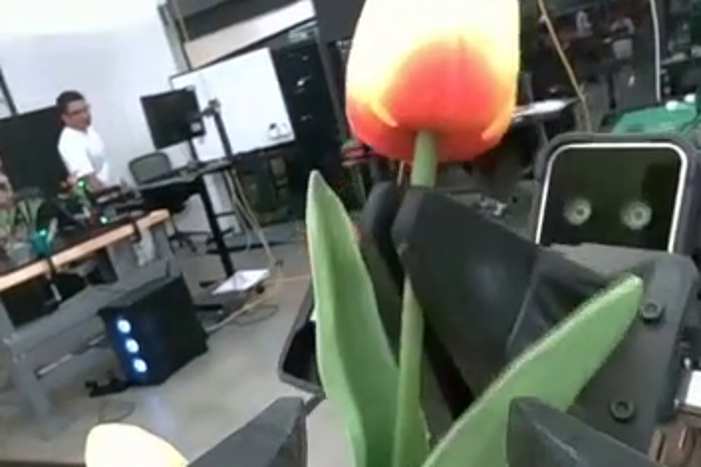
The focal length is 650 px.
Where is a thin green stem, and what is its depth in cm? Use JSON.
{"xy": [410, 434], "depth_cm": 13.1}
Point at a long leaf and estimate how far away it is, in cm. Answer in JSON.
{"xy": [352, 348], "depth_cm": 13.3}
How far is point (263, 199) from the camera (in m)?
5.668
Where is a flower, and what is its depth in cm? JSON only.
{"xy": [431, 64], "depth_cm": 11.7}
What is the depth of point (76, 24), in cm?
502.8
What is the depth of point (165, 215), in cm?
378.4
